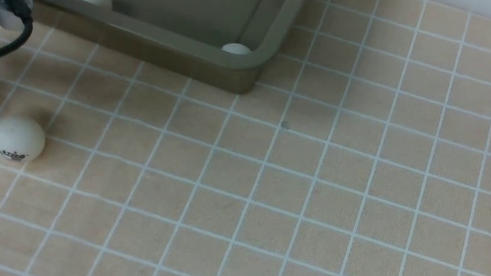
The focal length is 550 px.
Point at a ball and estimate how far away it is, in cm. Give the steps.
Location: (16, 133)
Endpoints: (17, 118), (17, 161)
Size in the image = 161 − 118 = 43 px
True size ≈ 3.5 cm
Depth = focal length × true size ÷ size in the image = 550 × 3.5 ÷ 43 = 44.8 cm
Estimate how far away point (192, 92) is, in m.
0.521
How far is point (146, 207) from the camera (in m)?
0.473
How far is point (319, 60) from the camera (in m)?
0.548
